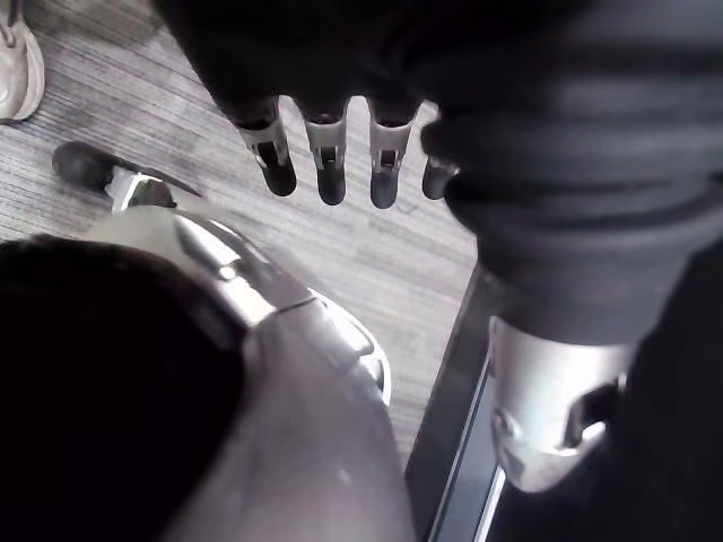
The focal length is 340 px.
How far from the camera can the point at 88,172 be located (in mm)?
458

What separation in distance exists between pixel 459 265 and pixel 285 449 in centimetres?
62.5

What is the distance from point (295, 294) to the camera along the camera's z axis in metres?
0.162

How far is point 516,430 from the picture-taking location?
0.303ft

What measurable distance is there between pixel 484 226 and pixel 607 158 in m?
0.023

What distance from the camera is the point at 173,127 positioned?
0.500 metres

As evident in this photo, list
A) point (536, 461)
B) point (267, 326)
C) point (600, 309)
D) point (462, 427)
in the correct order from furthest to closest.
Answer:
point (462, 427) > point (267, 326) > point (536, 461) > point (600, 309)

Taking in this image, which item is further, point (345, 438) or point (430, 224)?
point (430, 224)

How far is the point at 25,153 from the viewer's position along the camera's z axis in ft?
1.465

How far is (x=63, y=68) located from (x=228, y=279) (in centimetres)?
54.3

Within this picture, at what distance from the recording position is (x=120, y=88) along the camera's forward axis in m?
0.474

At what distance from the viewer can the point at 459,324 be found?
0.700m

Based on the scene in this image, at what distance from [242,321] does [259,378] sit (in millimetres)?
27

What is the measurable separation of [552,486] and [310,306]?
0.111 meters

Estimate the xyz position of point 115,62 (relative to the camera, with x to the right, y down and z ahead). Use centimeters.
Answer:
(-35.3, -30.0, 47.0)

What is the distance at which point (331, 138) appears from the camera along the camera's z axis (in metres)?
0.141

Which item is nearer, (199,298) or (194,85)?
(199,298)

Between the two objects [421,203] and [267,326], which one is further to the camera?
[421,203]

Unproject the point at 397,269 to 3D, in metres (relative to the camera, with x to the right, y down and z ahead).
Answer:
(0.046, -0.022, 0.643)

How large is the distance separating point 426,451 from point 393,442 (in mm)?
600

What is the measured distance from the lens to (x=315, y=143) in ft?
0.478

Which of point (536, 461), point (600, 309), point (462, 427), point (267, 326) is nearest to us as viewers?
point (600, 309)

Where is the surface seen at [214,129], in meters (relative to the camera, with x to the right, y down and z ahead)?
(-0.239, -0.229, 0.519)
